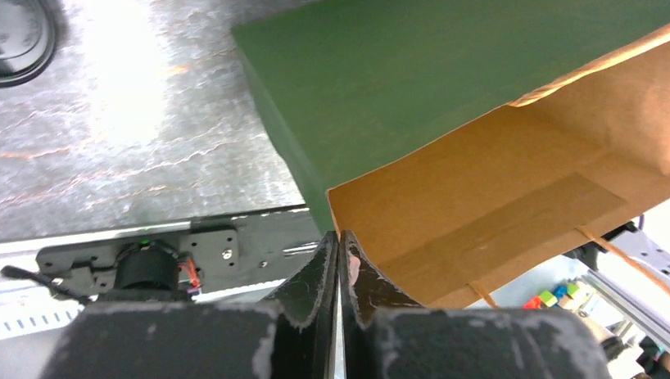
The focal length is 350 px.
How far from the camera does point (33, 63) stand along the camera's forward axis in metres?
0.277

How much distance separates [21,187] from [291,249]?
0.939 feet

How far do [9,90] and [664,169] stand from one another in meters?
0.505

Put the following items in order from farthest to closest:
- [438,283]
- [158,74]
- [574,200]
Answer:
[158,74] > [574,200] > [438,283]

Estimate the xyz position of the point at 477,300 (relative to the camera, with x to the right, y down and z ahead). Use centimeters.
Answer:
(8.5, 6.7, 20.8)

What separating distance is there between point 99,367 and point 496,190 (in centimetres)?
28.4

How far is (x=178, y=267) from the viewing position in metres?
0.402

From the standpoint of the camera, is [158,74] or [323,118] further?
[158,74]

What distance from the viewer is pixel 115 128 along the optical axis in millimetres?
333

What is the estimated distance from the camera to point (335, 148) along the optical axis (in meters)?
0.157

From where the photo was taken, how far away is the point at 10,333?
0.405 meters

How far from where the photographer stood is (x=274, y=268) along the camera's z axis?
48.5cm

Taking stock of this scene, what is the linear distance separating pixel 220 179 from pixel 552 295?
0.808 meters

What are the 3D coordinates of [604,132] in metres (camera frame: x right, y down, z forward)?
(0.211, -0.045, 0.269)

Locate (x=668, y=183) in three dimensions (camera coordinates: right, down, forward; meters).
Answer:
(0.232, -0.004, 0.238)

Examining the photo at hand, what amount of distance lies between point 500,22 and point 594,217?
14.6cm

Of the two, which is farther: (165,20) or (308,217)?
(308,217)

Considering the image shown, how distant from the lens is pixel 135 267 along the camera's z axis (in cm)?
36.1

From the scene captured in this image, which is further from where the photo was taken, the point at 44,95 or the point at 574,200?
the point at 44,95

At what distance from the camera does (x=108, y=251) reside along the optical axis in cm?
38.5

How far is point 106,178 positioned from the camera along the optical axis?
1.162 feet

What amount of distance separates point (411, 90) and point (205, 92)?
9.24 inches

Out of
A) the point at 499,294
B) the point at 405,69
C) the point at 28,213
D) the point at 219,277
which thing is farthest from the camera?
the point at 499,294
